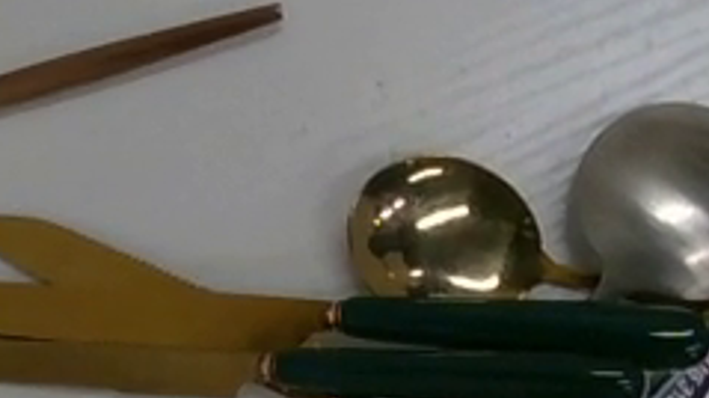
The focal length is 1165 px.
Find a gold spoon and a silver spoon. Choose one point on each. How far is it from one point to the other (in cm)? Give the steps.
Gold spoon: pixel (438, 221), depth ≈ 26.7 cm
Silver spoon: pixel (680, 200), depth ≈ 26.3 cm
Offset in the image plane ≈ 5.5 cm
Depth offset = 26.7 − 26.3 = 0.4 cm
Straight-line distance = √(offset in the image plane² + depth offset²) = √(5.5² + 0.4²) = 5.5 cm
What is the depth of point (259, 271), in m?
0.29
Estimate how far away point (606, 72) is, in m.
0.28
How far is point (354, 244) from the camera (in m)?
0.28
